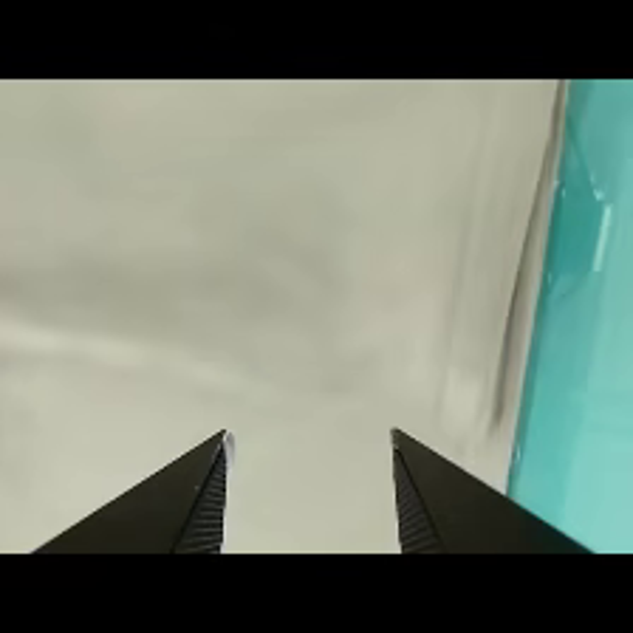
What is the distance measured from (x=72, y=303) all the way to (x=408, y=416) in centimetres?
15.8

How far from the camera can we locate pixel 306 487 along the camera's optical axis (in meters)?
0.30

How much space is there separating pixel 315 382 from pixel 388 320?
0.142ft

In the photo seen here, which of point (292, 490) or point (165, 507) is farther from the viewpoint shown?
point (292, 490)

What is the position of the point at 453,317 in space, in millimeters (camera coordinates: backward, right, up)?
(-252, 70, 13)

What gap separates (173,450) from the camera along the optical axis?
0.32 m

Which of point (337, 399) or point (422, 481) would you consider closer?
point (422, 481)

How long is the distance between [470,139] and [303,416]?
133mm

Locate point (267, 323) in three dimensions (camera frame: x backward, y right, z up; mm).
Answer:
(-274, -3, 12)

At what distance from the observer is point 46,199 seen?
10.85 inches

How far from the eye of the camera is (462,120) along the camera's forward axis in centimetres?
22.3

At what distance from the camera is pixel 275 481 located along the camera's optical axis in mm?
307

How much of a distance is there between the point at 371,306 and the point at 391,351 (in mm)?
21

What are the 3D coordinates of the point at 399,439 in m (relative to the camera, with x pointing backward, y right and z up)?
(-0.158, 0.031, -0.021)

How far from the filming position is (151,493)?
0.418 ft

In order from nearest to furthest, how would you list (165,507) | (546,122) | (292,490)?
(165,507), (546,122), (292,490)

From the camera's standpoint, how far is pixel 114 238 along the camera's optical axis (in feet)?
0.91

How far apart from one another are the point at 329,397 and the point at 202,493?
5.91 inches

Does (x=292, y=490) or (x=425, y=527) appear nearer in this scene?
(x=425, y=527)

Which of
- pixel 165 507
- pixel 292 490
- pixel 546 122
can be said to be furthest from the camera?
pixel 292 490

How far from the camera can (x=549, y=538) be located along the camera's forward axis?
10.6 centimetres

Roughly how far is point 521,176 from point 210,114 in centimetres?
11.5

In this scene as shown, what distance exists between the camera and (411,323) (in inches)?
10.15
